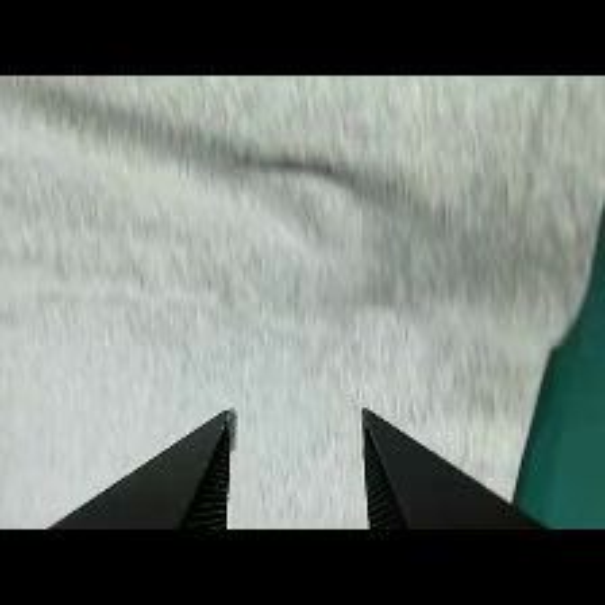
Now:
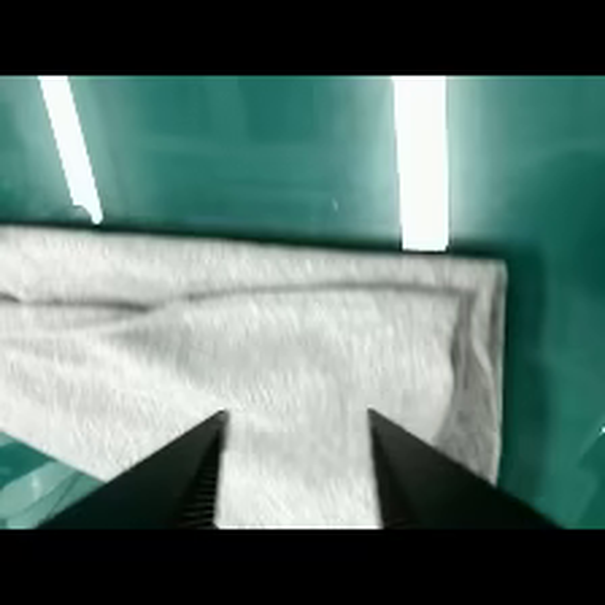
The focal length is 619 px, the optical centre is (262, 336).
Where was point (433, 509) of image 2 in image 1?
on the gripper
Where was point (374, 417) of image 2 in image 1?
on the gripper
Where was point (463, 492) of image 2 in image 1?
on the gripper
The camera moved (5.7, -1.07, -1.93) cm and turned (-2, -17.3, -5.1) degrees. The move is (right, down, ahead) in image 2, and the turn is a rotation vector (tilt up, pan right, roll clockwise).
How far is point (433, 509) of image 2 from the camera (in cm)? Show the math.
Match in image 1: it moves with the camera, so can't triangulate
Estimated depth ~ 11.1 cm
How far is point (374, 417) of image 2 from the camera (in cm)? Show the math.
Match in image 1: it moves with the camera, so can't triangulate
Estimated depth ~ 16.0 cm
